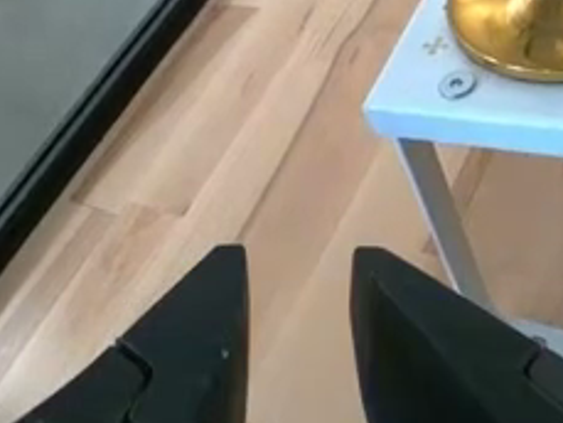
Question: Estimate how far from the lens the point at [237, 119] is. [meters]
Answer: The camera is 0.465 m from the point at [237, 119].

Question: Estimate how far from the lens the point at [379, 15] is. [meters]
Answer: The camera is 0.469 m from the point at [379, 15].

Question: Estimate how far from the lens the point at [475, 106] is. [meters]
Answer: The camera is 0.203 m from the point at [475, 106].

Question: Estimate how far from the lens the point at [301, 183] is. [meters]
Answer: The camera is 0.415 m from the point at [301, 183].

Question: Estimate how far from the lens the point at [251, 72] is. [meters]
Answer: The camera is 0.488 m from the point at [251, 72].

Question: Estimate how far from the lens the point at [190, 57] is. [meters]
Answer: The camera is 0.524 m from the point at [190, 57].

